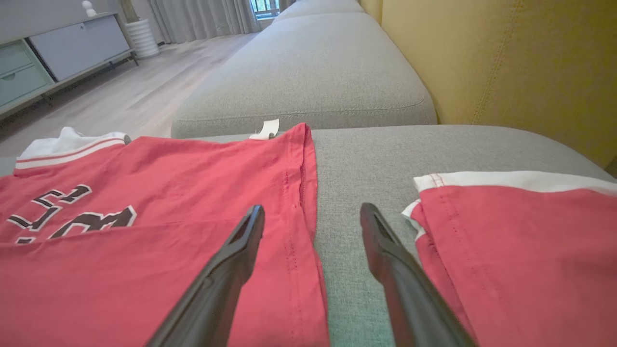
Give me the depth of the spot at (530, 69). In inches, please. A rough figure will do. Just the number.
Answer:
12
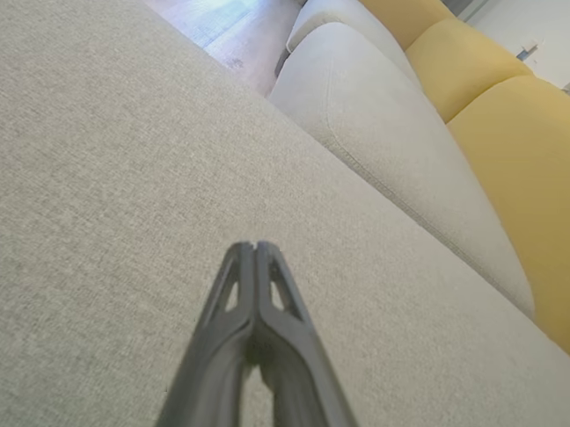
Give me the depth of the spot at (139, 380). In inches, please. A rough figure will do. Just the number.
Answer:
6
